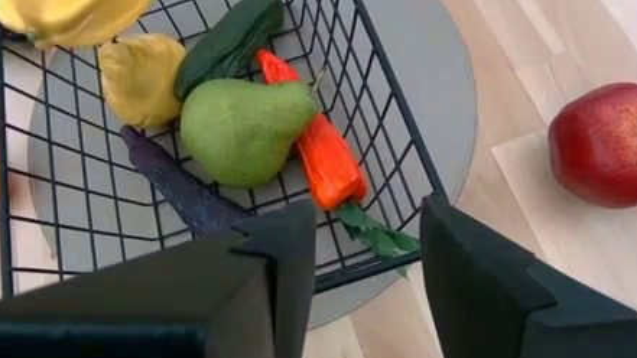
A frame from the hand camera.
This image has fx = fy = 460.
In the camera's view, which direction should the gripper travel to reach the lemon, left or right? Left
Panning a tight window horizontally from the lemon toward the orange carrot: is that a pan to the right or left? Right
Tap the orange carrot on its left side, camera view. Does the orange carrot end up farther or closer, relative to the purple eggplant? Farther
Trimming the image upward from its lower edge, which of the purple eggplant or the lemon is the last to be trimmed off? The lemon
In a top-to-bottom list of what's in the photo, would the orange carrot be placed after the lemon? Yes
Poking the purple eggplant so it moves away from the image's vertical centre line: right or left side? Right
